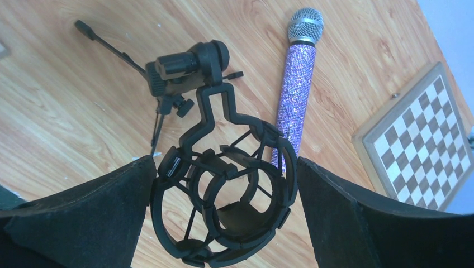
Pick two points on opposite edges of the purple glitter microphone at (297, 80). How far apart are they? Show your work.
Real size: about 3.8 cm
Opposite edges: (283, 77), (310, 83)
Size in the image = sqrt((310 - 283)^2 + (83 - 77)^2) = 28 px
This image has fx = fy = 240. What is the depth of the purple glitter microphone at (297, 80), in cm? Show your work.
Depth = focal length * real size / size in the image = 240 * 3.8 / 28 = 32.6 cm
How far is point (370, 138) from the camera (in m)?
0.419
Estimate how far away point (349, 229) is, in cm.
8.0
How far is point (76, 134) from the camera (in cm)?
26.0
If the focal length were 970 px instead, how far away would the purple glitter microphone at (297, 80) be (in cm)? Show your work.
Depth = focal length * real size / size in the image = 970 * 3.8 / 28 = 131.6 cm
